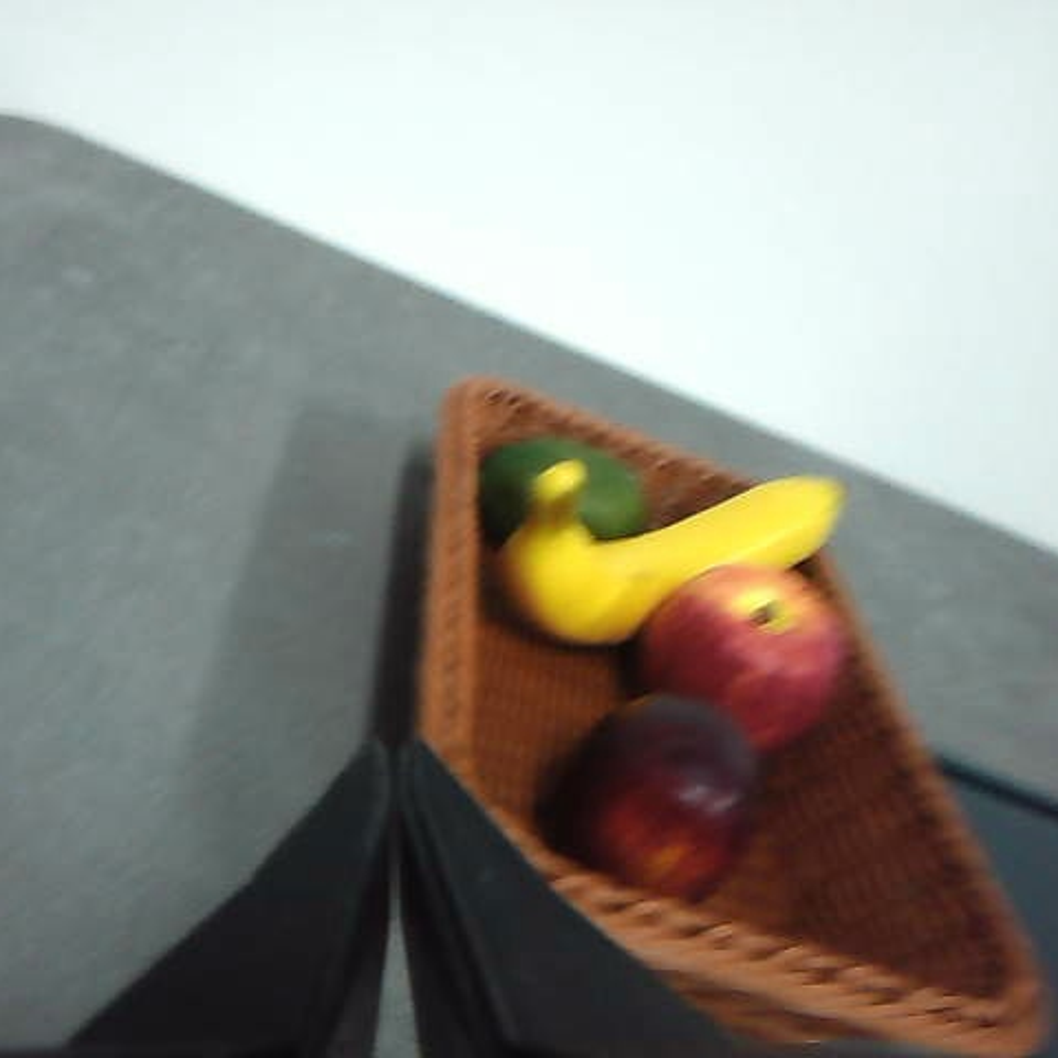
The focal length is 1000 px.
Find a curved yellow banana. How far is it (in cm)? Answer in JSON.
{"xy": [653, 567], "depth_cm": 40.8}
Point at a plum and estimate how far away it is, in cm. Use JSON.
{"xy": [657, 790], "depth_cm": 29.5}
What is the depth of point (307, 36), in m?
0.64
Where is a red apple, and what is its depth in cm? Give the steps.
Pixel: (741, 653)
Endpoints: (682, 587), (816, 721)
Size in the image = √((816 - 682)² + (721 - 587)²) = 190 px
Real size ≈ 6.7 cm
Depth = focal length × real size / size in the image = 1000 × 6.7 / 190 = 35.3 cm
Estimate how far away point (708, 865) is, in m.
0.29
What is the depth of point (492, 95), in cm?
65.3
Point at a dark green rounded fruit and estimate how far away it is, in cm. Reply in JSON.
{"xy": [609, 494], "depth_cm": 43.8}
